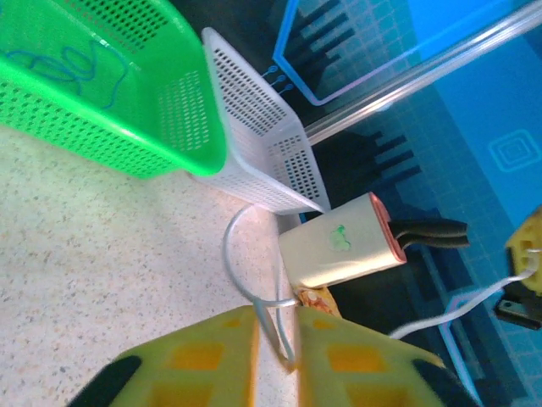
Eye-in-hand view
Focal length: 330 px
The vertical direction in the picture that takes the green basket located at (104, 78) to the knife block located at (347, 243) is down.
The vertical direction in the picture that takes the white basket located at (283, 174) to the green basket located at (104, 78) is up.
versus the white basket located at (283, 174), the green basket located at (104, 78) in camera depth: closer
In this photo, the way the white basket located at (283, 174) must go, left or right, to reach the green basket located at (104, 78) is left.
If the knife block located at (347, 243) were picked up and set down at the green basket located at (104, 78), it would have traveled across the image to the left.
